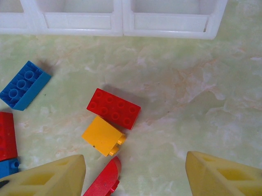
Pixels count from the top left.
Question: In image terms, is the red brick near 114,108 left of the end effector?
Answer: Yep

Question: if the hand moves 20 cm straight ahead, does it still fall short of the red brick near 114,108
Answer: Nope

